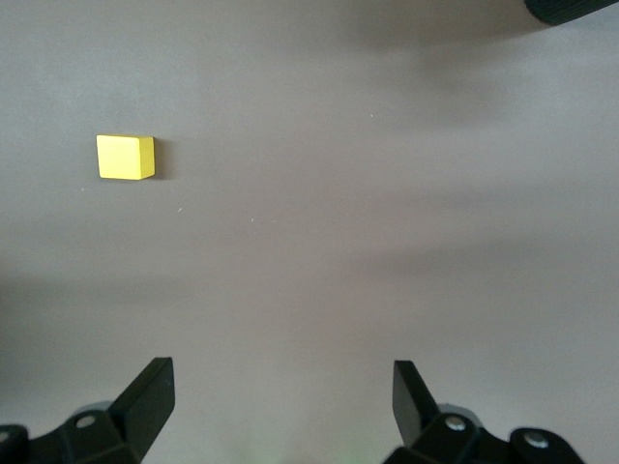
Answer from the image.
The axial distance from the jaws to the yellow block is 295 millimeters.
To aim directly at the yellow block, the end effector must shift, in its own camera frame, up.
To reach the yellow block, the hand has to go left.
